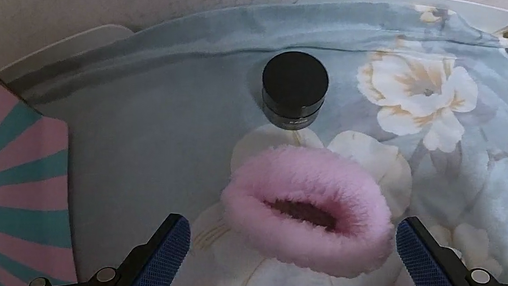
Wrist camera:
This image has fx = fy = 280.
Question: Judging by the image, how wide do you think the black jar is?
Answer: About 3.4 cm across.

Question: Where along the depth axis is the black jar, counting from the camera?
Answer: Roughly 14.3 cm from the viewpoint.

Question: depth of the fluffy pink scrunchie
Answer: Depth: 13.1 cm.

